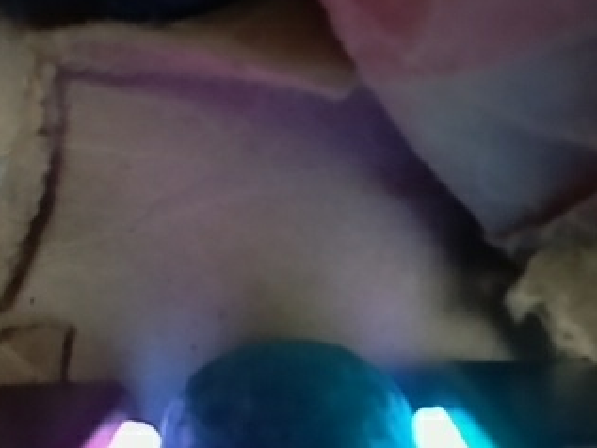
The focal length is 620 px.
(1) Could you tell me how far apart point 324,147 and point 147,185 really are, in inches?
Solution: 0.7 inches
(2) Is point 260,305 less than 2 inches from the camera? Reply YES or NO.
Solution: NO
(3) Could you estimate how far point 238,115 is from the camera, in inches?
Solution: 2.3 inches
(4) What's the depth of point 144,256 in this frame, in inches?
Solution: 2.4 inches
